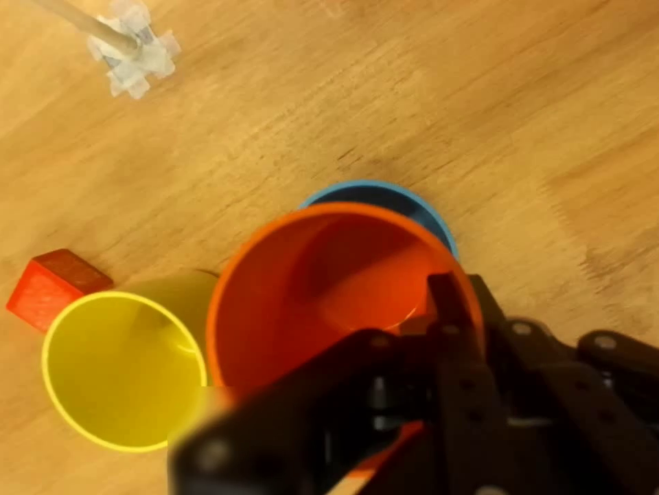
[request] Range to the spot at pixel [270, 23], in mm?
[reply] The camera is 274 mm from the spot at pixel [270, 23].
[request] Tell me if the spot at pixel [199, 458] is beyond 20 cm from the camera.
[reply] No
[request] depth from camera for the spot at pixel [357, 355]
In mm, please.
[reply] Roughly 115 mm.
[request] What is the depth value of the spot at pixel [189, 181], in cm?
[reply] It's about 29.9 cm away.
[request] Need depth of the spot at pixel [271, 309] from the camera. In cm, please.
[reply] 17.9 cm or so.
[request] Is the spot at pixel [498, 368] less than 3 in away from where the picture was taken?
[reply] No
